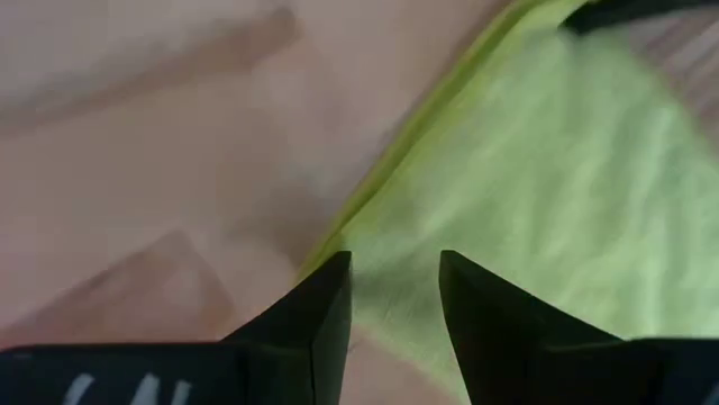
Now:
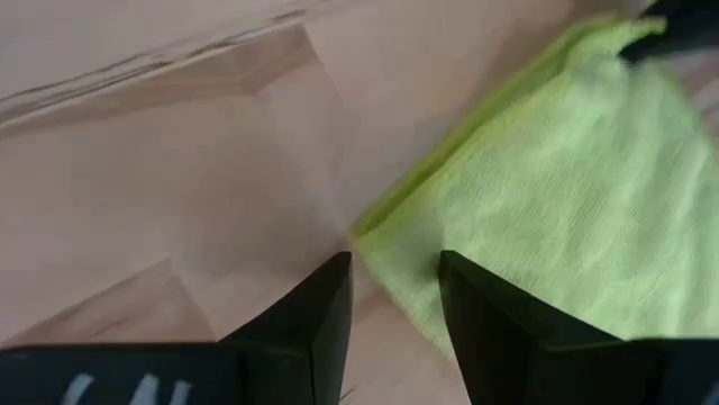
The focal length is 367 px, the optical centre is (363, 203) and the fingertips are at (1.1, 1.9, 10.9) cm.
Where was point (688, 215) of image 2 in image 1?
[655, 182]
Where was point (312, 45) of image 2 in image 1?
[300, 22]
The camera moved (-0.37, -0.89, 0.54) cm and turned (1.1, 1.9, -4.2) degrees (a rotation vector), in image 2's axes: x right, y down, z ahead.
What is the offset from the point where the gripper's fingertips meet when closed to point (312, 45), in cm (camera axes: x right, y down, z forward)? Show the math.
Match in image 1: (300, 22)
Lens distortion: small
Without the rotation = (300, 22) rotated by (-1.1, -1.9, 4.2) degrees = (301, 25)
Shift in y = 25 - 45 = -20 px
Pixels from centre = 25 - 203 = -178 px
Depth = (focal length × move down - pixels from centre × move ahead) / shift = (367 × (-0.89) - (-178) × 0.54) / (-20) = (-326.63 - (-96.12)) / (-20) = -230.51 / (-20) = 11.5 cm
Right of the camera = (x - centre x) × depth / focal length = (312 - 363) × 11.5 / 367 = -1.6 cm
Down from the camera = (y - centre y) × depth / focal length = (45 - 203) × 11.5 / 367 = -5.0 cm
From the fingertips = (right, down, depth) - fingertips = (-1.6, -5.0, 11.5) - (1.1, 1.9, 10.9) = (-2.7, -6.9, 0.6) cm
Would closing now pinch that exact spot? no
